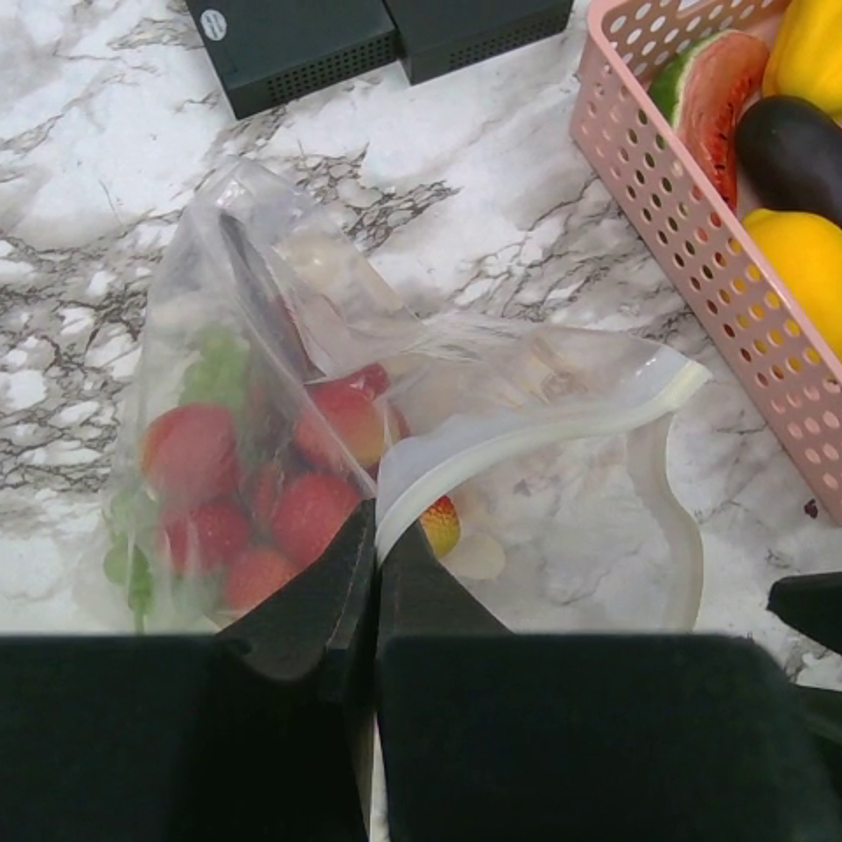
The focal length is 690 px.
Assuming grippers parked at each side edge of the image and the closer one picks things up, will the left gripper pick up the yellow pepper near (839, 48)?
no
Poking the yellow pepper near (839, 48) so it drifts away from the watermelon slice near (706, 83): left or right side, as the camera sees it?
left
